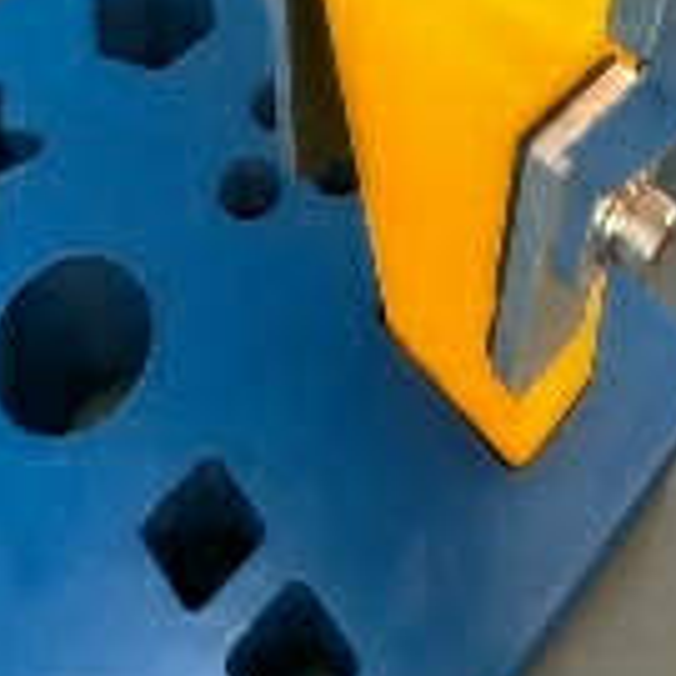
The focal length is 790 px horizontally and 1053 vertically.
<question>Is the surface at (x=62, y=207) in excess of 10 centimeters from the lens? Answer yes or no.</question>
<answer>Yes</answer>
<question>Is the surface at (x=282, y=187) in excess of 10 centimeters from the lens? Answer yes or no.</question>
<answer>Yes</answer>
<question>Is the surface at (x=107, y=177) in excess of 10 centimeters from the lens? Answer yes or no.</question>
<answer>Yes</answer>
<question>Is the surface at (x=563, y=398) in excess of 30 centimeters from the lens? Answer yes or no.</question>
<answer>No</answer>
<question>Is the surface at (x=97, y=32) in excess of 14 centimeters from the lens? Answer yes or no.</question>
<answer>Yes</answer>
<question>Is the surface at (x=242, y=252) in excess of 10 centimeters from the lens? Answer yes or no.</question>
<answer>Yes</answer>
